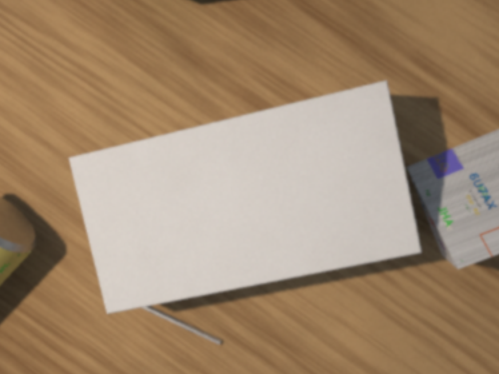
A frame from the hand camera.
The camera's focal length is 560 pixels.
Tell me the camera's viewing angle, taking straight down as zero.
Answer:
approximately 10 degrees
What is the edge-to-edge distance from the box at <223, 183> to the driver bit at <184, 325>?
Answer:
approximately 0.5 cm
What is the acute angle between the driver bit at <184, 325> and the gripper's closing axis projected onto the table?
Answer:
approximately 27 degrees
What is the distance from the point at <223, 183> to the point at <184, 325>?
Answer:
approximately 13.8 cm
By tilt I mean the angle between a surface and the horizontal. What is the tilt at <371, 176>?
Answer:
approximately 0 degrees
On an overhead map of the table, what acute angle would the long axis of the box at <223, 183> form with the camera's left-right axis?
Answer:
approximately 13 degrees
